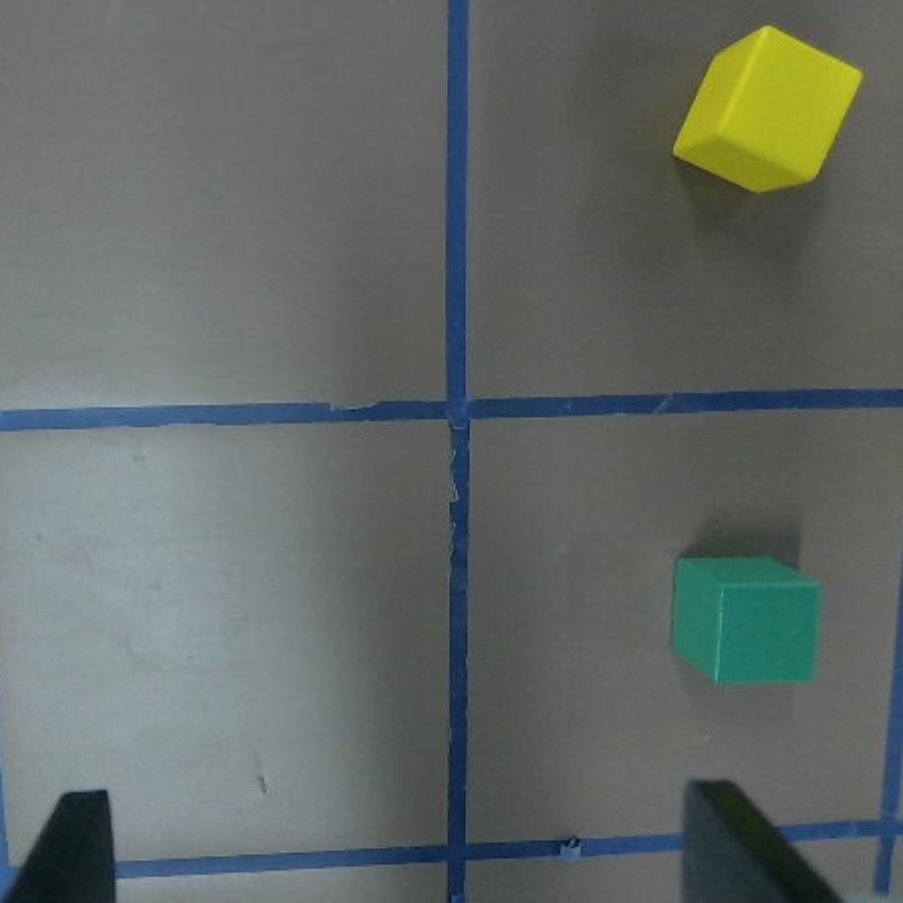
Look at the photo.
What's the length of the vector from the yellow block at [766, 109] to the green block at [746, 619]? 22.9cm
Along the viewing direction, how far away is the yellow block at [766, 109]? 40.0cm
Would you mind estimating how wide the yellow block at [766, 109] is? 6.5cm
What's the camera depth reading for the green block at [746, 619]? 43.8cm
